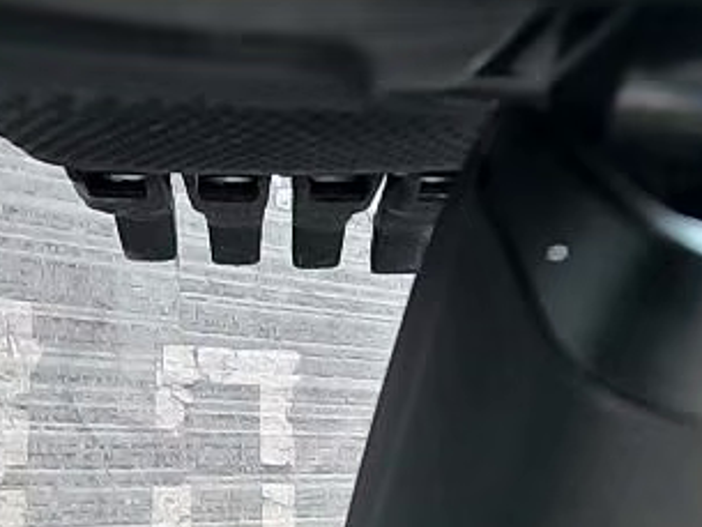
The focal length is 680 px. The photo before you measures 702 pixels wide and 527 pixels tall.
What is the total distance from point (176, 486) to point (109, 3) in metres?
0.653

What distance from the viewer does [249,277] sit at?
30.41 inches

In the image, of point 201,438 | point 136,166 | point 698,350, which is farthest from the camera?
point 201,438

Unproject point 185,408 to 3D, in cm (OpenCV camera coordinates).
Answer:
(-16.6, 14.5, 67.1)

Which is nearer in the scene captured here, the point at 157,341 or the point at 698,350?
the point at 698,350

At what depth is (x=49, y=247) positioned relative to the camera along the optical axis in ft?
2.134

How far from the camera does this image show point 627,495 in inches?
1.86

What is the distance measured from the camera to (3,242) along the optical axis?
0.626m

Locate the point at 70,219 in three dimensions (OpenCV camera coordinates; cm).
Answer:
(-27.8, -4.5, 67.3)

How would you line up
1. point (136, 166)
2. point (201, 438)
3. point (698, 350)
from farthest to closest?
point (201, 438), point (136, 166), point (698, 350)

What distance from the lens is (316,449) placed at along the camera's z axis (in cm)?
74.3

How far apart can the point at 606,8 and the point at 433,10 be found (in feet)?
0.036

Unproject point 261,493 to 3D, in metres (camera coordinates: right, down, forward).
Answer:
(-0.092, 0.239, 0.687)

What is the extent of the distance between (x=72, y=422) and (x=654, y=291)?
637 millimetres

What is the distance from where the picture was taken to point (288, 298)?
792mm

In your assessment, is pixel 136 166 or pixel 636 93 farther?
pixel 136 166

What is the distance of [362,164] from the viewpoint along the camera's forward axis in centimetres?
8.5

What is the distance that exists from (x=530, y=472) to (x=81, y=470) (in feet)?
2.054

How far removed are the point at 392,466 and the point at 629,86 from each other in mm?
34

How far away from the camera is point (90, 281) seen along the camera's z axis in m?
0.662

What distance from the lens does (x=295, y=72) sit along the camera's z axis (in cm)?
5.2
